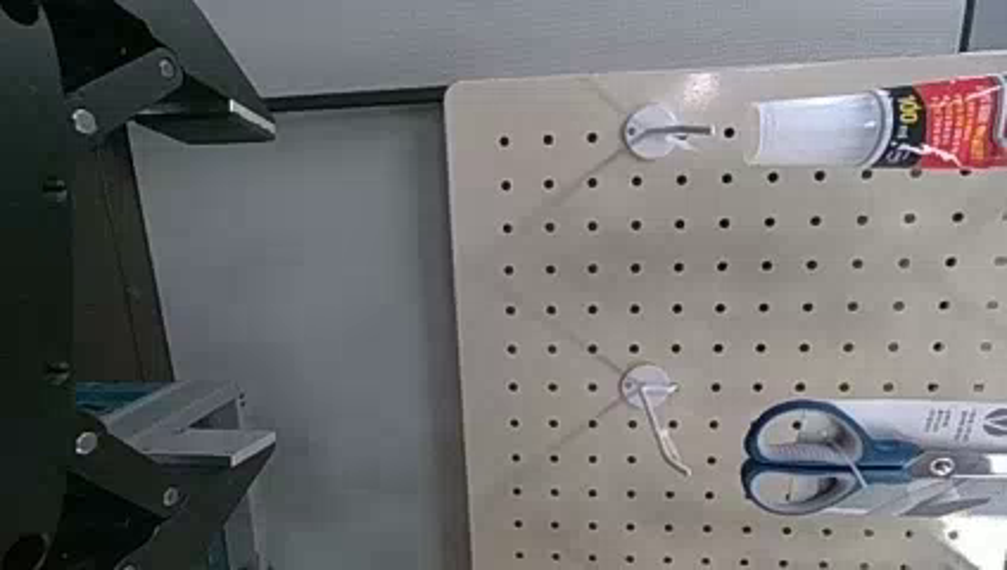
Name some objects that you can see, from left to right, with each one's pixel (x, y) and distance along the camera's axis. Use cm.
1. beige pegboard: [635, 293], 35.6 cm
2. white hook: [647, 385], 36.6 cm
3. white hook: [654, 131], 32.7 cm
4. blue handled scissors: [806, 457], 27.7 cm
5. red black glue tube: [958, 122], 22.6 cm

